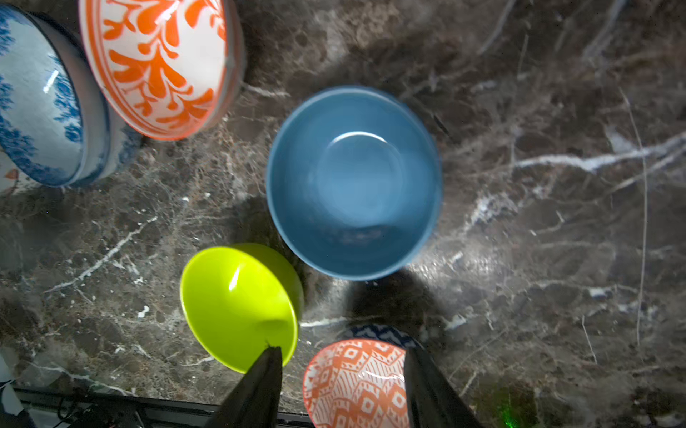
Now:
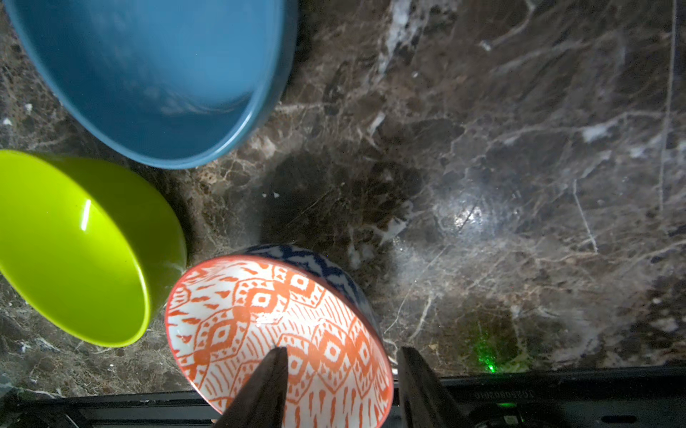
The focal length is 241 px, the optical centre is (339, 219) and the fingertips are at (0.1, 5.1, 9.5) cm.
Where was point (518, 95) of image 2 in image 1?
[551, 261]
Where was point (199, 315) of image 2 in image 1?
[320, 363]
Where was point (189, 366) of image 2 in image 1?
[309, 398]
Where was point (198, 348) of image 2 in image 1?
[314, 386]
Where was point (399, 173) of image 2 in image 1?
[466, 289]
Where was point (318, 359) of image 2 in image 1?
[387, 404]
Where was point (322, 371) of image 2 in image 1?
[390, 413]
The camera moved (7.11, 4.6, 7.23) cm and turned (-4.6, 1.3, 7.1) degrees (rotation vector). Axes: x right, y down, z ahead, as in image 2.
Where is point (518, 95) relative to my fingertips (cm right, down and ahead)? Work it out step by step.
Match in image 1: (551, 261)
Lens distortion: small, but non-square pixels can throw off triangulation
Depth by eye ~ 10.5 cm
Right of the camera ~ 7.8 cm
Down from the camera ~ -5.1 cm
From the fingertips = (right, down, depth) - fingertips = (7.8, -5.1, 10.5) - (0.1, 5.1, 9.5) = (7.7, -10.2, 1.0) cm
Is that point where the fingertips would close? no
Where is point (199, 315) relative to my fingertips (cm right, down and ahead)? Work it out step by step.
Match in image 1: (320, 363)
Lens distortion: small
Without the rotation = (320, 363) rotated by (4.6, -1.3, -7.1) degrees = (331, 340)
Parallax in x = 331 - 199 = 132 px
Pixels from centre = 331 - 339 = -8 px
Depth = (focal length * move right - pixels from centre * move ahead) / parallax = (241 * 7.11 - (-8) * 7.23) / 132 = (1713.51 - (-57.84)) / 132 = 1771.35 / 132 = 13.4 cm
Right of the camera ~ -7.8 cm
Down from the camera ~ 5.0 cm
From the fingertips = (right, down, depth) - fingertips = (-7.8, 5.0, 13.4) - (0.1, 5.1, 9.5) = (-7.9, -0.1, 3.9) cm
Is that point where the fingertips would close? no
